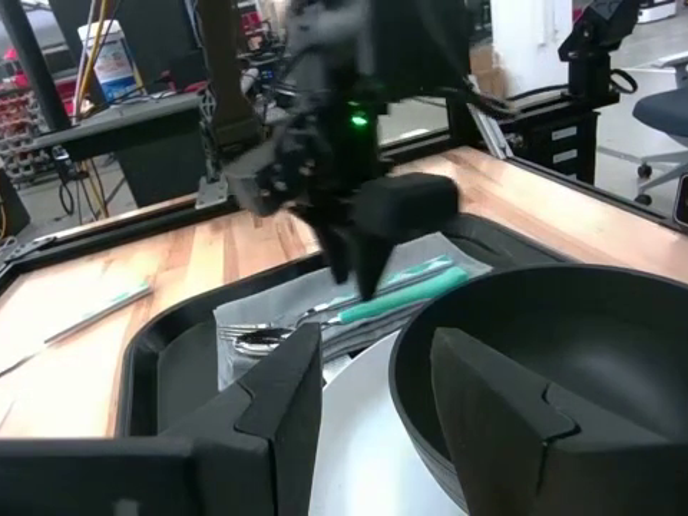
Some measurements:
[INFO] the spot at pixel (665, 106) vs the spot at pixel (281, 316) nearer camera: The spot at pixel (281, 316).
[INFO] the spot at pixel (449, 442) or the spot at pixel (645, 121) farther away: The spot at pixel (645, 121).
[INFO] depth to the spot at pixel (49, 275): 64.9 cm.
[INFO] distance from camera to the spot at pixel (293, 308): 40.8 cm.
[INFO] camera range to the spot at pixel (304, 488): 8.1 cm.
[INFO] distance the spot at pixel (449, 442) to the spot at pixel (665, 106): 230.2 cm.
